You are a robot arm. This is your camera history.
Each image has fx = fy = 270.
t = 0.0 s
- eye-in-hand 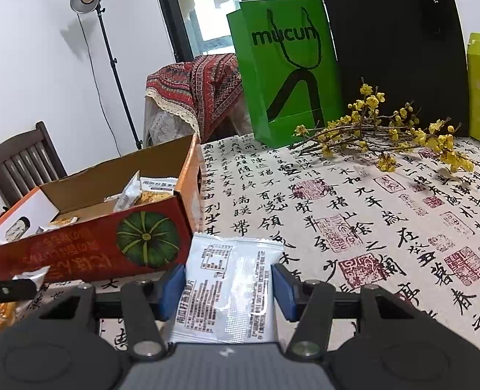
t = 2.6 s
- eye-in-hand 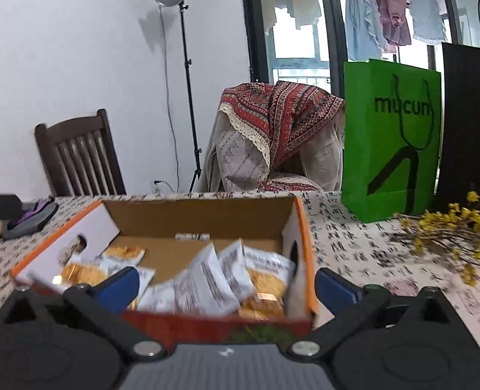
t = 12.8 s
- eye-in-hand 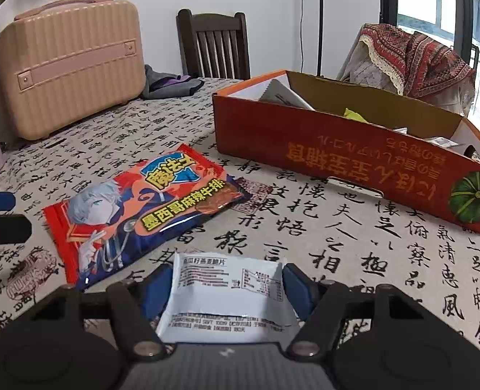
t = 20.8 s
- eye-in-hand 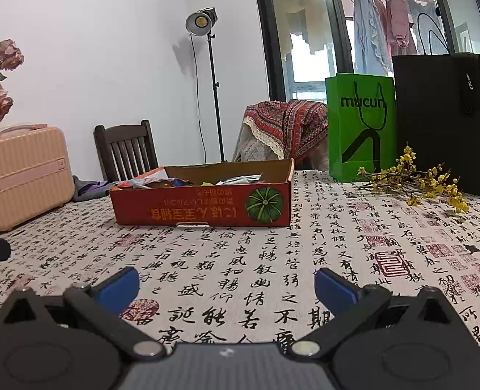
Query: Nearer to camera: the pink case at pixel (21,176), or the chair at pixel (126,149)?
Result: The pink case.
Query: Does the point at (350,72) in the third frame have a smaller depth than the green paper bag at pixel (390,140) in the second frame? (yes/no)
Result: No.
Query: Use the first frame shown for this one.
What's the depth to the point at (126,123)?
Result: About 163.9 cm.
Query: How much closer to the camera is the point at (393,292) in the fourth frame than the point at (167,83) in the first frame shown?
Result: 87.7 cm.
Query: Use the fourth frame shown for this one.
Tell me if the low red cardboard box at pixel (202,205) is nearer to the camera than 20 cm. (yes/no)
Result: No.
